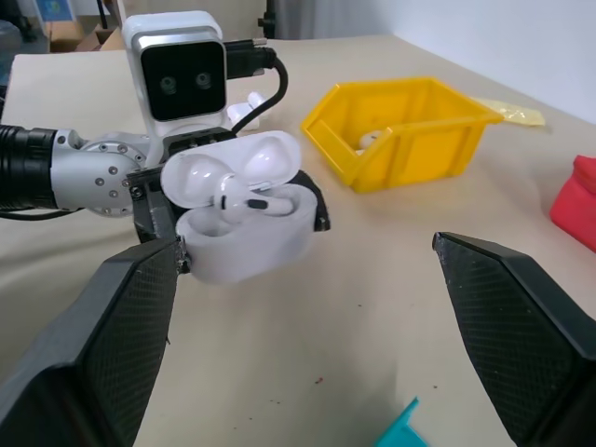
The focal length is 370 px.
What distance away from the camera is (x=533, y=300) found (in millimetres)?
65

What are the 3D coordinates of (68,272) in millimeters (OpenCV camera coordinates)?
(-172, 38, 281)

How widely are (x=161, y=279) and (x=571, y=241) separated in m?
0.382

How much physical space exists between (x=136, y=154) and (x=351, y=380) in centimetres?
20.8

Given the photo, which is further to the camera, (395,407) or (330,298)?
(330,298)

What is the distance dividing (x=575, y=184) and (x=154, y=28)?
15.25 inches

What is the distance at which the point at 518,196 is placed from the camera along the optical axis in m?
0.389

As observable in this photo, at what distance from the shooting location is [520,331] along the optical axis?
0.222 feet

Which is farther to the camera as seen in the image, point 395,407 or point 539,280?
point 395,407

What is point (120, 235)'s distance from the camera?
12.38 inches

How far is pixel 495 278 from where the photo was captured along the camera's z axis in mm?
75

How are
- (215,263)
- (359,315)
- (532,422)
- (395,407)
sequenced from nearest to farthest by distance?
1. (532,422)
2. (215,263)
3. (395,407)
4. (359,315)

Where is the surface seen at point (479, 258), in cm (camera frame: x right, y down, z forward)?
(4.2, 0.8, 8.2)

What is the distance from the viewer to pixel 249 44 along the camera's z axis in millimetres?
210

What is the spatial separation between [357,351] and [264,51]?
7.78 inches

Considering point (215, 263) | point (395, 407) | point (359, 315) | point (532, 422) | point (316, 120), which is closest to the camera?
point (532, 422)

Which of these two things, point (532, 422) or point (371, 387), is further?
point (371, 387)

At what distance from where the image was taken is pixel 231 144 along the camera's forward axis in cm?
14.5

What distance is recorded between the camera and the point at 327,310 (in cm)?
26.7

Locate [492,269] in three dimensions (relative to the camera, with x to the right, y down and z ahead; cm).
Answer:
(4.2, 1.0, 7.7)

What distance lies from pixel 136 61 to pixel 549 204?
1.334 ft

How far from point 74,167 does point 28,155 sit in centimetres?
2.8

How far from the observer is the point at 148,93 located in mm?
186
